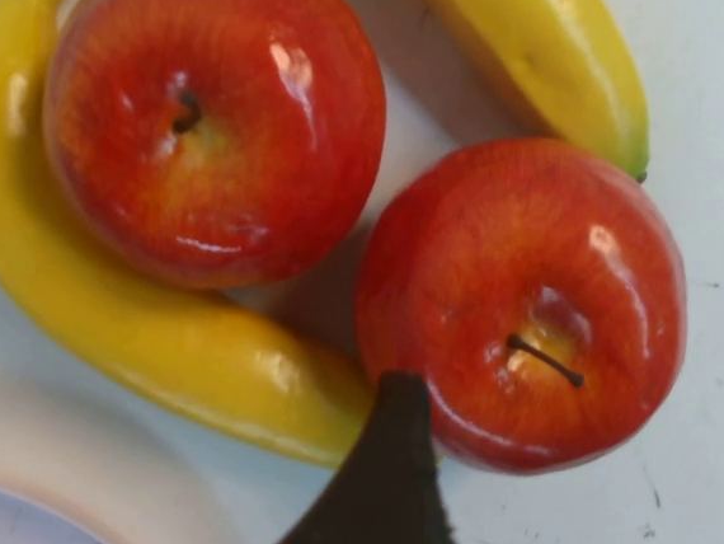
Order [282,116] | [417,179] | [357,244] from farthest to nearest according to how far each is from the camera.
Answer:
[357,244]
[417,179]
[282,116]

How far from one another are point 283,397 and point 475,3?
0.378ft

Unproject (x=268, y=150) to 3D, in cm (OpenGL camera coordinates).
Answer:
(-2.0, 2.6, -16.3)

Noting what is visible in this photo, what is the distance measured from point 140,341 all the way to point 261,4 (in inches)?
3.81

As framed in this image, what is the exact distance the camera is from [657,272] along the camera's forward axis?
167mm

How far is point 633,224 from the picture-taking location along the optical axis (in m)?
0.167

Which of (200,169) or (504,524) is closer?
(200,169)

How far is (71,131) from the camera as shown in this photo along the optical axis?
0.165 m

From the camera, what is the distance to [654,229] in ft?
0.560

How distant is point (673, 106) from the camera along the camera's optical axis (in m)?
0.225

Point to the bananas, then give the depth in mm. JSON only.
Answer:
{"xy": [146, 324], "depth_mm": 208}

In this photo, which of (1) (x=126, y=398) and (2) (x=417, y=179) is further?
(1) (x=126, y=398)

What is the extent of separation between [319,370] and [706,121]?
5.25 inches

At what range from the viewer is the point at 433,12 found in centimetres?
22.5

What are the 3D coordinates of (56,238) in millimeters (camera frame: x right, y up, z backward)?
(-82, 9, -206)

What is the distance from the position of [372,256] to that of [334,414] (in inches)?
2.07

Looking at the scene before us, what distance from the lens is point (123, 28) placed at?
0.158 metres

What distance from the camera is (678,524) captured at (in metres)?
0.248
